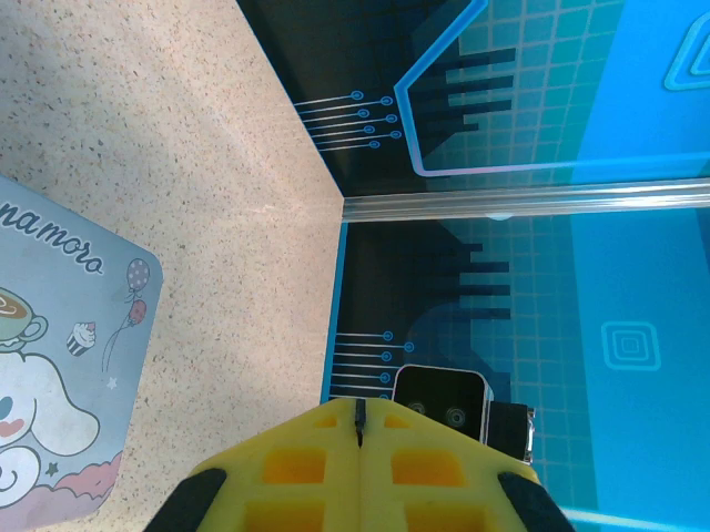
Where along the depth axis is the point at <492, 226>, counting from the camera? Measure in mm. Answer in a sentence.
The point at <492, 226> has a depth from the camera of 803 millimetres.

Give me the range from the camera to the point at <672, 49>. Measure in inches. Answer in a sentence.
The camera sees the point at <672, 49> at a depth of 19.7 inches.

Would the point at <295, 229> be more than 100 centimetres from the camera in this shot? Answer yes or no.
No

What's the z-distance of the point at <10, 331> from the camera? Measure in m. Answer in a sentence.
From the viewpoint of this photo, the point at <10, 331> is 0.163 metres away.

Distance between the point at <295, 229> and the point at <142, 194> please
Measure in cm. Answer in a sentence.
Between the point at <295, 229> and the point at <142, 194>, the distance is 29.0 centimetres.

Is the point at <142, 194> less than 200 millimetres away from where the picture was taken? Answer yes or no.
No

